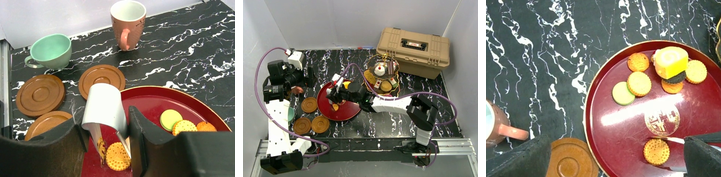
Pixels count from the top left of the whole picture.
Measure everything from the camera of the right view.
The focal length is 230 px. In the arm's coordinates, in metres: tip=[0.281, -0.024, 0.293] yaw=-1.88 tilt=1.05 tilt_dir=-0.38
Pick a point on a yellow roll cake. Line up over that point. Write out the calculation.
Yellow roll cake: at (671, 61)
Going straight down, the gripper lands at: (600, 146)
Gap right in the picture: about 0.123 m
Gap up in the picture: about 0.151 m
Picture right, in the arm's axes = (cos(yaw), sin(yaw)) = (cos(-1.88), sin(-1.88)) = (-0.304, -0.953)
Picture up, in the arm's axes = (-sin(yaw), cos(yaw)) = (0.953, -0.304)
Move = gap right * picture right + gap up * picture up = 0.123 * (-0.304, -0.953) + 0.151 * (0.953, -0.304) = (0.107, -0.163) m
New position = tip + move = (0.281, -0.024) + (0.107, -0.163) = (0.388, -0.187) m
Distance to move = sqrt(0.107^2 + (-0.163)^2) = 0.195 m
Already lined up (within 0.02 m)? 0.195 >= 0.02, so no
